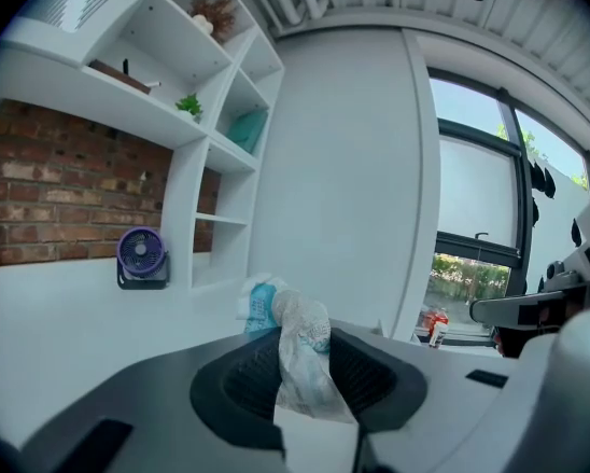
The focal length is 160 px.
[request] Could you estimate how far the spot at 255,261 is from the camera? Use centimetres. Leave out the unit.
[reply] 83.8
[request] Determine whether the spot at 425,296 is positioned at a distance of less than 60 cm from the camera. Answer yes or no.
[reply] No.
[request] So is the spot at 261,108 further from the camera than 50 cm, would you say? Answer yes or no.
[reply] Yes.
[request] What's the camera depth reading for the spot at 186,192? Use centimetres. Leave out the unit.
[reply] 46.5
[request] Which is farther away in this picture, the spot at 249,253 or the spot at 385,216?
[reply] spot at 249,253
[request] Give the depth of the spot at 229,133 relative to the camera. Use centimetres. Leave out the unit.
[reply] 68.0
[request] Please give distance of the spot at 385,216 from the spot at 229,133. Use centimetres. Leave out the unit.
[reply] 81.2
